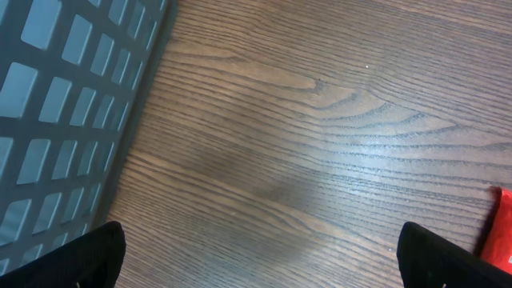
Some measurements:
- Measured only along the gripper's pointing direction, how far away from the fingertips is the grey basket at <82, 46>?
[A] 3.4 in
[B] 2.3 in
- A
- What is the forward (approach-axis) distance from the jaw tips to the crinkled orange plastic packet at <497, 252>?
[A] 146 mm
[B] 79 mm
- B
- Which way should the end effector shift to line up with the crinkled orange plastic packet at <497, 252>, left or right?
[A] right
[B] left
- A
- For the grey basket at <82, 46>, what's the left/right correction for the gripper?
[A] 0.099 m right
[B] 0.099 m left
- B
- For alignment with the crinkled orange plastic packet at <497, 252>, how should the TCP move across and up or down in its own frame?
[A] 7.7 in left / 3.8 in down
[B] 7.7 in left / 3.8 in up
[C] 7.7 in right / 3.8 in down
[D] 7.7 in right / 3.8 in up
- C
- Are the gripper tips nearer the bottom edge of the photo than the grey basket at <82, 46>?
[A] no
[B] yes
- B
